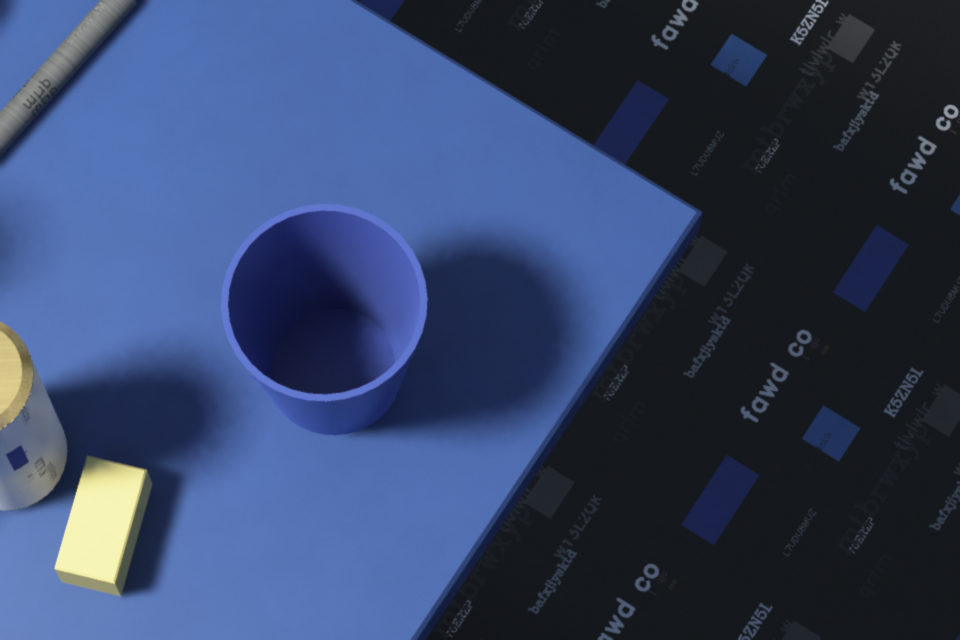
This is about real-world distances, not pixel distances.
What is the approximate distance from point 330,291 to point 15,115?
170 millimetres

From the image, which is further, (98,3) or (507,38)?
(507,38)

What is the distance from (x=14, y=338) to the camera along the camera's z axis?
1.485 m

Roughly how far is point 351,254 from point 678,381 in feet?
2.853

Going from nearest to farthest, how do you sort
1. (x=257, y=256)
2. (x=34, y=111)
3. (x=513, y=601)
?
(x=257, y=256)
(x=34, y=111)
(x=513, y=601)

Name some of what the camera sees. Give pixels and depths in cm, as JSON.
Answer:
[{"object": "block", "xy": [103, 525], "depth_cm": 157.0}]

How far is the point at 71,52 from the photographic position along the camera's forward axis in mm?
1649

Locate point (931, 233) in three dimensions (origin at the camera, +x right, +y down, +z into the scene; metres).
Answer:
(0.307, -0.059, 2.442)

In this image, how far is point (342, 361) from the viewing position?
161.6 centimetres

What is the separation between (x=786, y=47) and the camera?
248.2 cm

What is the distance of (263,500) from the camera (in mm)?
1601

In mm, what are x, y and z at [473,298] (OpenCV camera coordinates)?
(-3, -10, 1628)

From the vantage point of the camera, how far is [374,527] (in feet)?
5.242

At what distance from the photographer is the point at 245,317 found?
1554 mm

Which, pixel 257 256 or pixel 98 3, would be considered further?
pixel 98 3

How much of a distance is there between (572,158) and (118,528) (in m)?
0.271

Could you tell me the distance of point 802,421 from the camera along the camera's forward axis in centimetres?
240.5

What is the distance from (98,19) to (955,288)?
931mm
